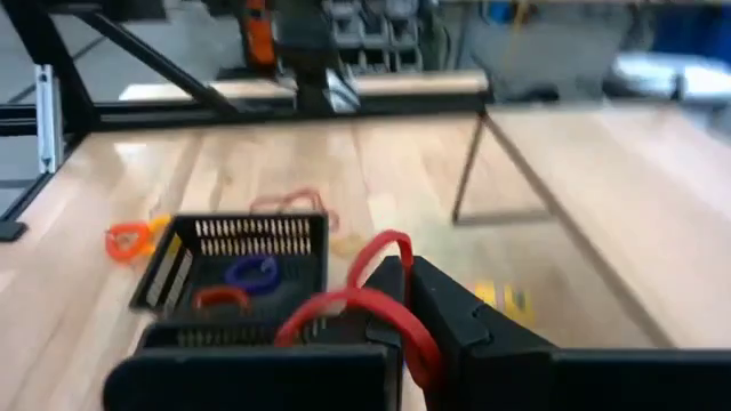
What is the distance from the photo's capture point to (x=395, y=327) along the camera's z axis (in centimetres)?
6.5

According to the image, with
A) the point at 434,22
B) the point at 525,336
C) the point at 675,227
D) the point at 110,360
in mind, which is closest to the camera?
the point at 525,336

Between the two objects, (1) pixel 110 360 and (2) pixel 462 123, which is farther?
(2) pixel 462 123

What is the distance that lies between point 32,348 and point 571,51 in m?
3.762

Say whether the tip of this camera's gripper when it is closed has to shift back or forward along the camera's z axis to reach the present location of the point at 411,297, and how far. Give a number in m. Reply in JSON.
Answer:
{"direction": "back", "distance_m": 0.022}

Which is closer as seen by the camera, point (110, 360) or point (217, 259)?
point (110, 360)

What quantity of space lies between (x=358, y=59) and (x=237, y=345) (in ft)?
6.855

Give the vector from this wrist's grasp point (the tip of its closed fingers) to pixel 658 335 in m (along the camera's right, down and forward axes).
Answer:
(0.131, 0.044, 0.069)

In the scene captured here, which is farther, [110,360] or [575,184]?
[110,360]

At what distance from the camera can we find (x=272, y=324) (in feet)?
0.939

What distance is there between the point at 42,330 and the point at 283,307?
21.3 centimetres

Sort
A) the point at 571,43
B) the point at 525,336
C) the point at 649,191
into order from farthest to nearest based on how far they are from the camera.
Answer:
the point at 571,43, the point at 649,191, the point at 525,336

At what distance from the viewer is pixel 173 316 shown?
0.955ft

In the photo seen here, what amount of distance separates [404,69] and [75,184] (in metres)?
1.994

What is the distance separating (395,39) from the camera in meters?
2.103

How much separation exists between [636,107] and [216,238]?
45.1 centimetres

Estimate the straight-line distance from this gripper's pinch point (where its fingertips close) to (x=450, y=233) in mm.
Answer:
339

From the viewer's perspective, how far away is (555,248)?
0.421 meters

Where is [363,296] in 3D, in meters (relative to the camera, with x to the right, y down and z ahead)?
(-0.001, 0.019, 0.077)

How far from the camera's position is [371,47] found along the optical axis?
6.925 ft

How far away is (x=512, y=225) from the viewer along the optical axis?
44.9 centimetres

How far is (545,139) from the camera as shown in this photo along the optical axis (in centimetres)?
31.5

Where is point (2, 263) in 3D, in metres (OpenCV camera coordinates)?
(-0.381, 0.059, 0.384)

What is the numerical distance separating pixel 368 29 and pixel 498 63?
134.0 centimetres

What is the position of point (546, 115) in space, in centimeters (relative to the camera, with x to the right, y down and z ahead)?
(17.0, -8.7, 34.9)

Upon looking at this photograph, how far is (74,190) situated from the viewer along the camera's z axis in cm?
47.7

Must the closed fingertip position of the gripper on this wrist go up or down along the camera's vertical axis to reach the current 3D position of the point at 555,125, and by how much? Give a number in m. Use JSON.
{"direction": "up", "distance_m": 0.094}
